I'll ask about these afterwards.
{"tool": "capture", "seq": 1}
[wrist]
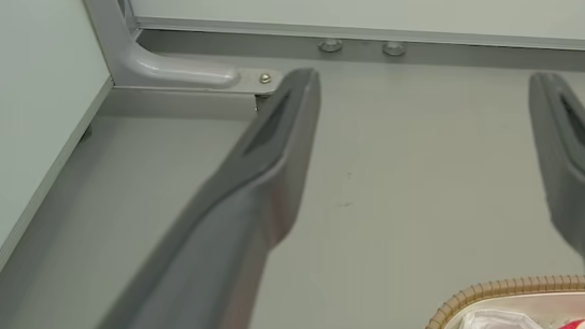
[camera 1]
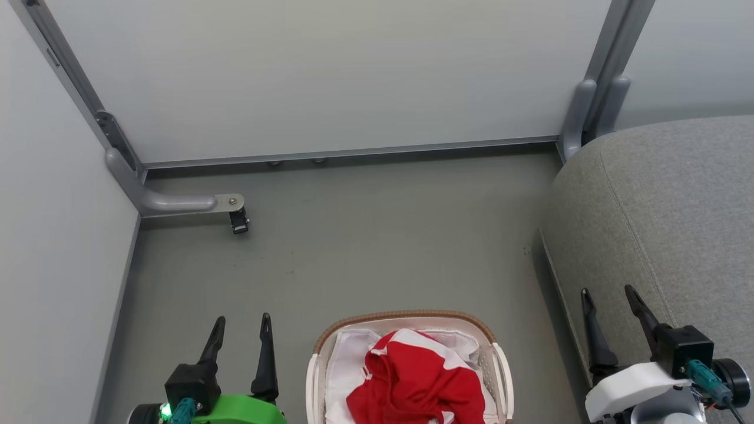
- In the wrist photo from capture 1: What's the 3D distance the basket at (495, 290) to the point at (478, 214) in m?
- 0.213 metres.
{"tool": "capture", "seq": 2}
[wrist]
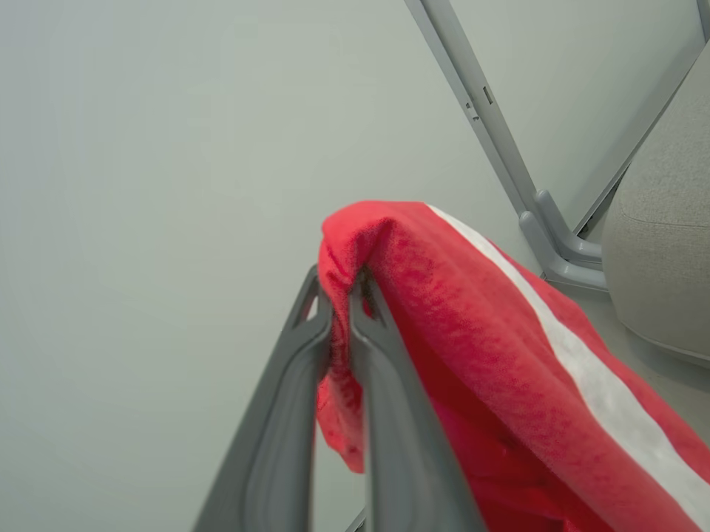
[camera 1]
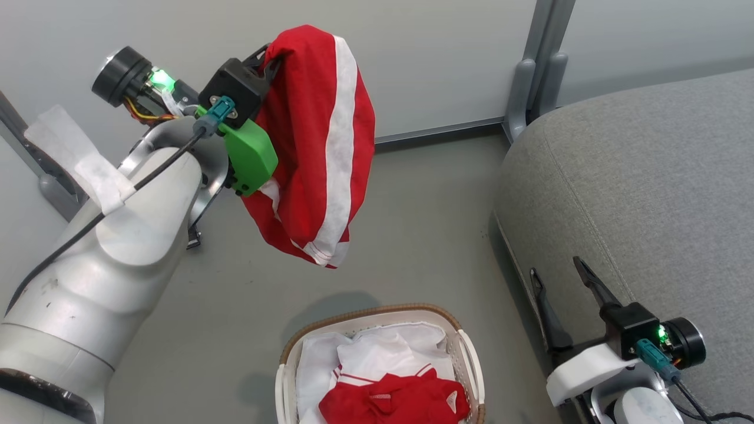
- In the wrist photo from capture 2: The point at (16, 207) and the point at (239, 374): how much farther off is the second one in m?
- 0.167 metres.
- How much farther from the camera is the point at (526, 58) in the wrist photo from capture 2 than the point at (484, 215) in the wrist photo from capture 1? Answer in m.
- 0.091 metres.
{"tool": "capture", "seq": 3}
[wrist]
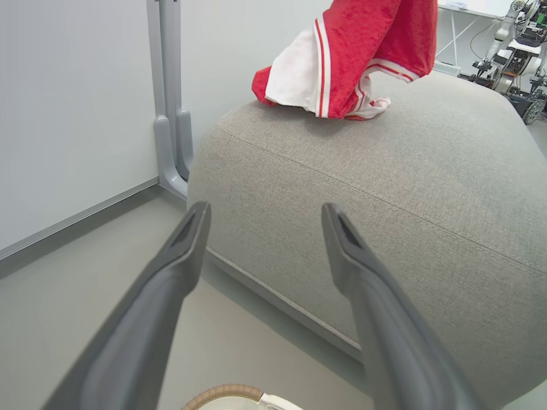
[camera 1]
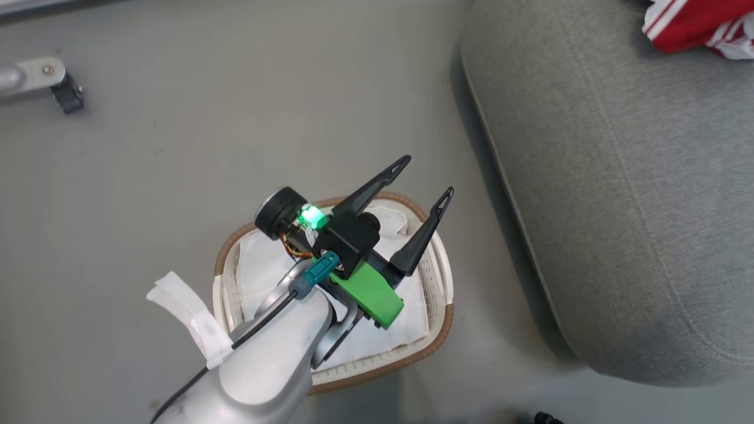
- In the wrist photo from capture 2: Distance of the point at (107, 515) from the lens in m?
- 0.424 metres.
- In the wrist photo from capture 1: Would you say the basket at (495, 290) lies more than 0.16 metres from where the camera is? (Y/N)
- Y.
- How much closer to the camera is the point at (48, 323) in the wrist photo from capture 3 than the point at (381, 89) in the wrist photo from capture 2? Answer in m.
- 0.129 metres.
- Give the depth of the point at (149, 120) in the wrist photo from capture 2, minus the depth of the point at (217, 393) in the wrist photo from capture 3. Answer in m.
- 0.097 metres.
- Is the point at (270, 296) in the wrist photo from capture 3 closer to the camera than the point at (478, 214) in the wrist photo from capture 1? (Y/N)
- Y.
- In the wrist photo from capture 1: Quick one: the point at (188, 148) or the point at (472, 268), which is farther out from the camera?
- The point at (188, 148).
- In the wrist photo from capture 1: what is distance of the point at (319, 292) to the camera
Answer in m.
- 0.559 metres.
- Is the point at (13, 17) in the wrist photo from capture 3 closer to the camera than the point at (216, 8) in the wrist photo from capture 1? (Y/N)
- Y.
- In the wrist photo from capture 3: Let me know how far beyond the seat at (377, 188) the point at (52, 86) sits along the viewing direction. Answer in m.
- 0.066 metres.
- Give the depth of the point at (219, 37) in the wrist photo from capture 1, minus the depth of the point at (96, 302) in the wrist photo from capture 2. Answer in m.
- 0.439 metres.
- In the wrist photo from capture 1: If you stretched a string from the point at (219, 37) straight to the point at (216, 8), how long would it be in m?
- 0.083 metres.
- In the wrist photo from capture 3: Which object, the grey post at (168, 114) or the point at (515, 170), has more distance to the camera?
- The grey post at (168, 114).
